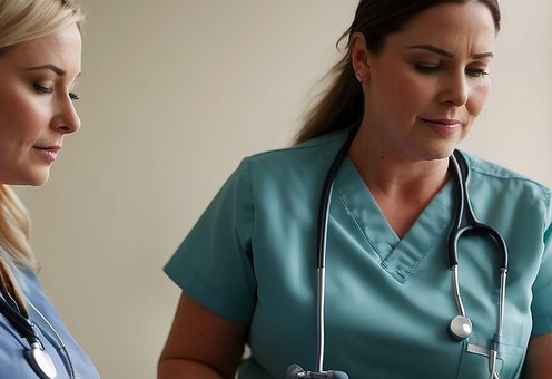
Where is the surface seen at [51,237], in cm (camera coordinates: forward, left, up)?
(308, 62, -13)

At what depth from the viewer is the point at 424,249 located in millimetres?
1567

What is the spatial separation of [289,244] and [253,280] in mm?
85

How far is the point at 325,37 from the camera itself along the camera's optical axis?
3.18 metres

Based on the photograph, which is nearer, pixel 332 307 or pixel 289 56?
pixel 332 307

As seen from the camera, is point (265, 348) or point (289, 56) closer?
point (265, 348)

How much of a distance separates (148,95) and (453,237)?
173 centimetres

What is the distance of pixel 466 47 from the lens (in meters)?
1.57

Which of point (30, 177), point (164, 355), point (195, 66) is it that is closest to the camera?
point (30, 177)

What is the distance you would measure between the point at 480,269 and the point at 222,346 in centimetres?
39

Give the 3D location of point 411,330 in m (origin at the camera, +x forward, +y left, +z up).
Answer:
(1.48, -0.18, -0.19)

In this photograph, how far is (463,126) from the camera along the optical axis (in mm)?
1594

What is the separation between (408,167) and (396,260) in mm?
157

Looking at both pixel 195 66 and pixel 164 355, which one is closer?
pixel 164 355

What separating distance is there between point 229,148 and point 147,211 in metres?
0.29

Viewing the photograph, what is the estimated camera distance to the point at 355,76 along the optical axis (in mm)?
1752

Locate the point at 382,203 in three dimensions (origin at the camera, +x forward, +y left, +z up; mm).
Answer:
(1636, -155, -21)

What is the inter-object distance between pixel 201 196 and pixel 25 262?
1.62 m

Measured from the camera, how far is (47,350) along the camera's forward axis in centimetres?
129

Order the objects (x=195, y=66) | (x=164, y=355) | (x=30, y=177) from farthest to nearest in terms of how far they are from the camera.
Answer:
(x=195, y=66), (x=164, y=355), (x=30, y=177)

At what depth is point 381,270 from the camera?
1.54 m

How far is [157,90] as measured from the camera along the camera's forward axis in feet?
10.3

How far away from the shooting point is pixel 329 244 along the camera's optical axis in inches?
62.0
